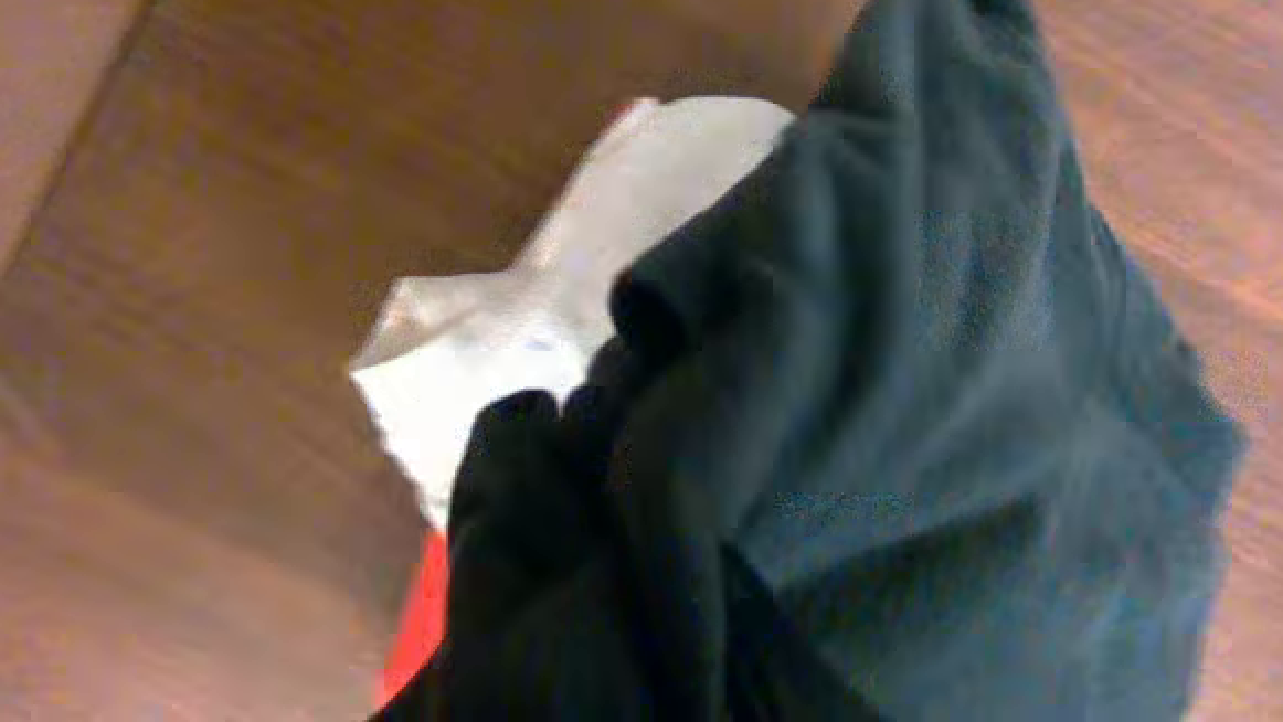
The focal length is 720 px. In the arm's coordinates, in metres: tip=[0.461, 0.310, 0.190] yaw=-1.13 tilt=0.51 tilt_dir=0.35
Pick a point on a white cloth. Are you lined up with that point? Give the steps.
White cloth: at (482, 336)
Going straight down, the gripper lands at: (605, 434)
Gap right in the image ≈ -0.040 m
Gap up in the image ≈ 0.038 m
Image right, in the arm's axes = (cos(yaw), sin(yaw)) = (cos(-1.13), sin(-1.13)) = (0.427, -0.904)
Image up, in the arm's axes = (-sin(yaw), cos(yaw)) = (0.904, 0.427)
Move = gap right × image right + gap up × image up = -0.040 × (0.427, -0.904) + 0.038 × (0.904, 0.427) = (0.017, 0.052) m
New position = tip + move = (0.461, 0.310) + (0.017, 0.052) = (0.478, 0.362) m
Distance to move = √(0.017² + 0.052²) = 0.055 m
Lined up (within 0.02 m)? 0.055 ≥ 0.02, so no
